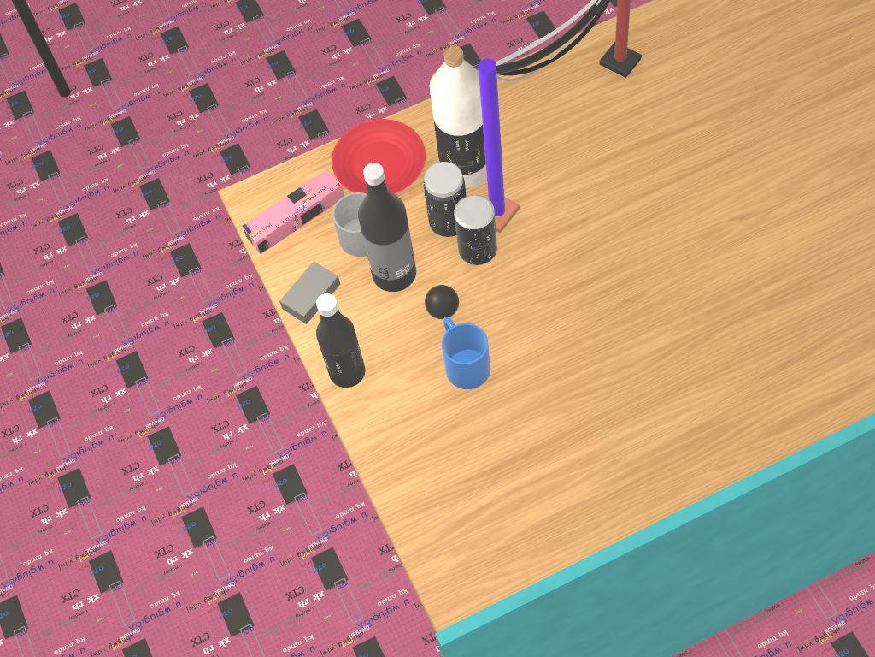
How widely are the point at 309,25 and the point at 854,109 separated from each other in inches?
59.53

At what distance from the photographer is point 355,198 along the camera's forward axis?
2347 mm

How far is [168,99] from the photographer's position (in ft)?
11.093

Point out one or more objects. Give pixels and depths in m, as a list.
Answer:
- ball (442, 301): 2.254 m
- block (308, 292): 2.312 m

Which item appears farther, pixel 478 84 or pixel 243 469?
pixel 243 469

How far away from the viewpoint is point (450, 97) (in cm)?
220.6

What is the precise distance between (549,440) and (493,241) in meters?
0.351

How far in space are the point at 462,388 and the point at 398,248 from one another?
24.8 centimetres

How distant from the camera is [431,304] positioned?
2261 millimetres

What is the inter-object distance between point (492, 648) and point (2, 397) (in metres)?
1.471

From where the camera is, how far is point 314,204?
2.380 m

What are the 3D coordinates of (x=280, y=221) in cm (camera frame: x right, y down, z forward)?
(-26.7, -18.3, 236.7)

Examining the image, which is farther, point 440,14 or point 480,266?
point 440,14

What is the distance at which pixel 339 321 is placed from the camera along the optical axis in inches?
82.73

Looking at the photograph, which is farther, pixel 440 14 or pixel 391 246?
pixel 440 14

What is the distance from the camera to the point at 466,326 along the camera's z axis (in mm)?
2194

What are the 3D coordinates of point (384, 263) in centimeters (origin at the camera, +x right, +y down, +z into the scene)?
(-8.5, -10.6, 224.9)

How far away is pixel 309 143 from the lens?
10.784 feet
